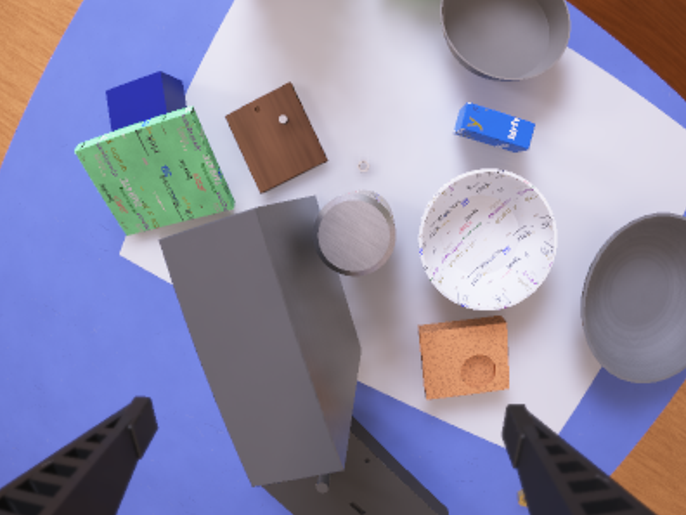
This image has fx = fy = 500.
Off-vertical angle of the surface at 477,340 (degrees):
90 degrees
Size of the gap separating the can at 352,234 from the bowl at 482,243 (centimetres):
2.1 centimeters
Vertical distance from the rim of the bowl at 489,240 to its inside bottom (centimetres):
4.1 centimeters
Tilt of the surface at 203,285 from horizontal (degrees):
0 degrees
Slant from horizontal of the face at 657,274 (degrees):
1 degree
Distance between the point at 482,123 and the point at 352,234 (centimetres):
15.4 centimeters
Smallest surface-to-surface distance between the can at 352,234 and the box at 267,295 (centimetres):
0.8 centimeters
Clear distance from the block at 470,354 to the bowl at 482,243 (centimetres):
2.1 centimeters
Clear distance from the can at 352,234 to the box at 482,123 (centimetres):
8.4 centimeters
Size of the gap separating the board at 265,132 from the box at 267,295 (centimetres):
1.5 centimeters
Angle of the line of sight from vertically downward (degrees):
10 degrees
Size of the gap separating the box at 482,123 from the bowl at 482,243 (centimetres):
2.2 centimeters
